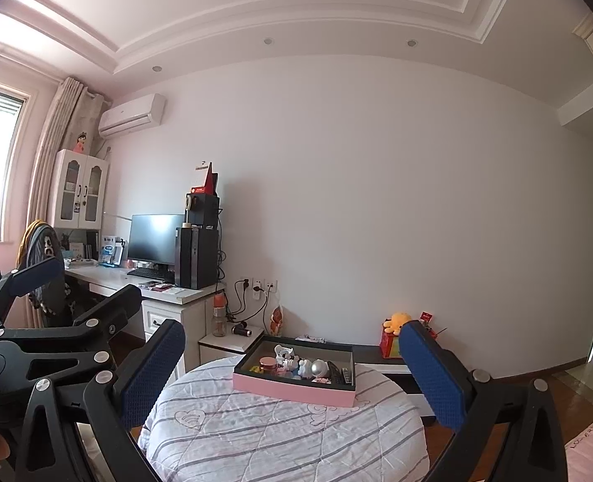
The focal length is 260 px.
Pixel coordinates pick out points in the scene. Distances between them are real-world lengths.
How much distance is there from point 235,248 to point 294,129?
37.40 inches

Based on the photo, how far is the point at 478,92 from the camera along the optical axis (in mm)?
1486

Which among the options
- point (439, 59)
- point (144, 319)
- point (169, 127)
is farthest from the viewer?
point (169, 127)

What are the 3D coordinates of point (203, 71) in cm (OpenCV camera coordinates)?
(-84.7, -159.4, 189.8)

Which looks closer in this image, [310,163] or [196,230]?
[196,230]

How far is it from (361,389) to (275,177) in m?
1.466

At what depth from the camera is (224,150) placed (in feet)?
5.950

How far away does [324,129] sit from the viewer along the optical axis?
5.554ft

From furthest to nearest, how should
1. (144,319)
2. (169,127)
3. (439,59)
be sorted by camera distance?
(169,127) → (439,59) → (144,319)

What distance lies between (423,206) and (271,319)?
4.087 ft

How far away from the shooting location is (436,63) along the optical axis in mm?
1514

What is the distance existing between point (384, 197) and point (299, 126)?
0.784 meters

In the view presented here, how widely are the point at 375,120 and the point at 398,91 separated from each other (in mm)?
358

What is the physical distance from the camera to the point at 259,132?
177.2cm

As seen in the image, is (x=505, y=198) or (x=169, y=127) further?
(x=169, y=127)

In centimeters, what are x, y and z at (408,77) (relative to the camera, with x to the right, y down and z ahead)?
(89.1, -130.0, 159.6)

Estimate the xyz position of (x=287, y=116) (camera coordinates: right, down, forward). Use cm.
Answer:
(-5.9, -92.4, 174.2)

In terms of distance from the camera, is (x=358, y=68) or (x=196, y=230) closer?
(x=196, y=230)

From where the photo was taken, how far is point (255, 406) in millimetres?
465

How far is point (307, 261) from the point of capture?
1.679 metres

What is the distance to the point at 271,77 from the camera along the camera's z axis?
1.778 meters

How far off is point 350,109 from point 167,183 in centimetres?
154.8

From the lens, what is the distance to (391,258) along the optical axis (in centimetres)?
159.3
